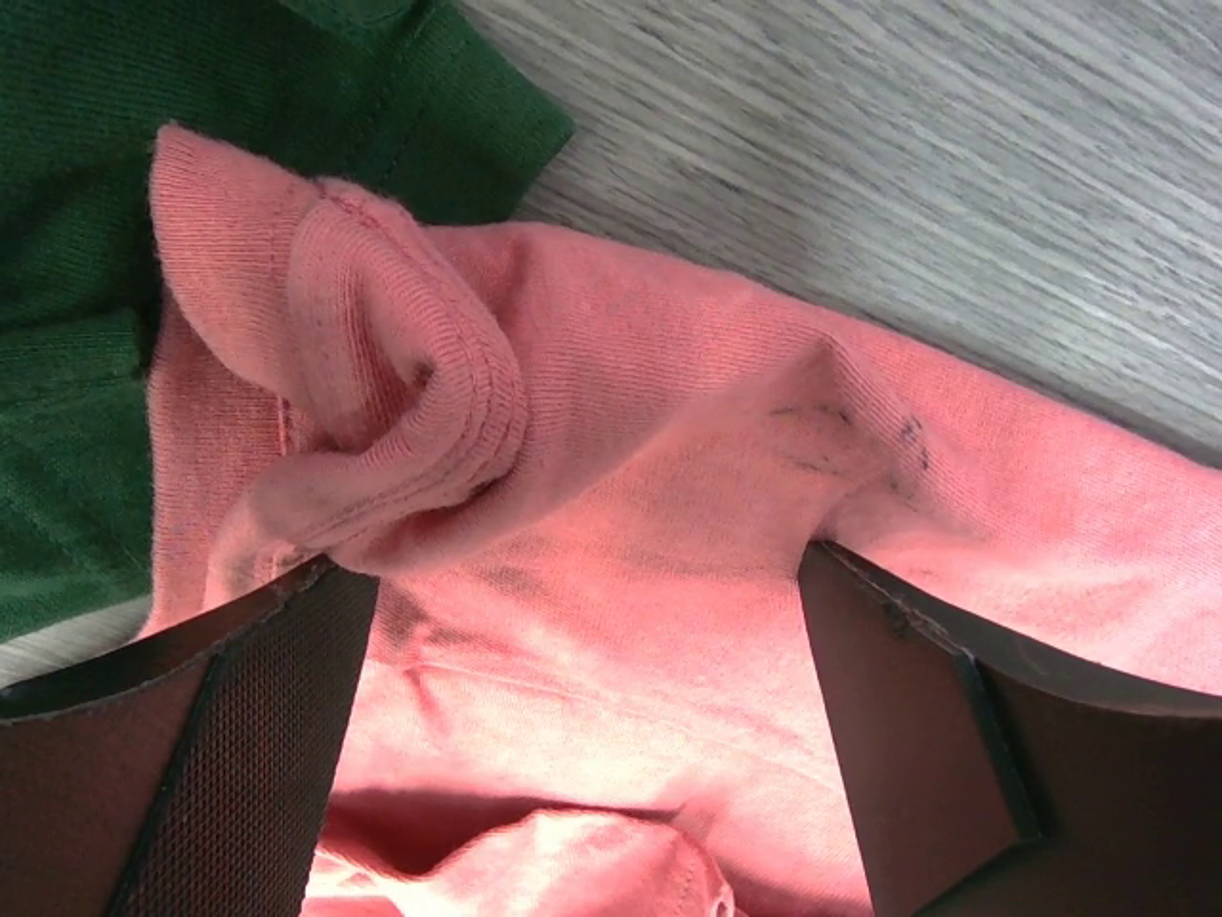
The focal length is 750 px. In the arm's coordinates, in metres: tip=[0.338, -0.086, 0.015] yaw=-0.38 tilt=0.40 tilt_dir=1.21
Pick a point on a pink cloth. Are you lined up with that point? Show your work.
Pink cloth: pixel (583, 444)
Going straight down, the gripper lands at: (596, 554)
Error right in the picture ≈ -0.001 m
Error up in the picture ≈ 0.036 m
Picture right, in the arm's axes = (cos(yaw), sin(yaw)) = (cos(-0.38), sin(-0.38)) = (0.929, -0.371)
Picture up, in the arm's axes = (-sin(yaw), cos(yaw)) = (0.371, 0.929)
Move = error right · picture right + error up · picture up = -0.001 · (0.929, -0.371) + 0.036 · (0.371, 0.929) = (0.012, 0.034) m
Target = tip + move = (0.338, -0.086) + (0.012, 0.034) = (0.350, -0.052) m
Distance to move = √(0.012² + 0.034²) = 0.036 m
Lined up (within 0.02 m)? 0.036 ≥ 0.02, so no
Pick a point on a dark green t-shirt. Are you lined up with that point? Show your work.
Dark green t-shirt: pixel (379, 94)
Going straight down, the gripper lands at: (596, 554)
Error right in the picture ≈ -0.029 m
Error up in the picture ≈ 0.082 m
Picture right, in the arm's axes = (cos(yaw), sin(yaw)) = (cos(-0.38), sin(-0.38)) = (0.929, -0.371)
Picture up, in the arm's axes = (-sin(yaw), cos(yaw)) = (0.371, 0.929)
Move = error right · picture right + error up · picture up = -0.029 · (0.929, -0.371) + 0.082 · (0.371, 0.929) = (0.003, 0.087) m
Target = tip + move = (0.338, -0.086) + (0.003, 0.087) = (0.341, 0.001) m
Distance to move = √(0.003² + 0.087²) = 0.087 m
Lined up (within 0.02 m)? 0.087 ≥ 0.02, so no
